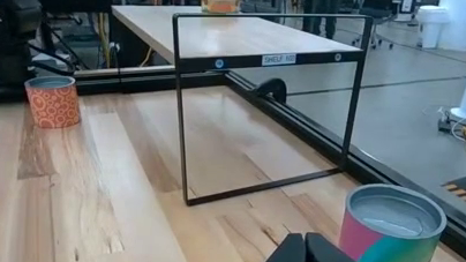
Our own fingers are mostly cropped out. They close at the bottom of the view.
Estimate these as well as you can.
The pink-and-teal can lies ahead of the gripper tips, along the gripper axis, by 0.131 m.
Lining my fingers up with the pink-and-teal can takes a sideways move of 0.073 m right.
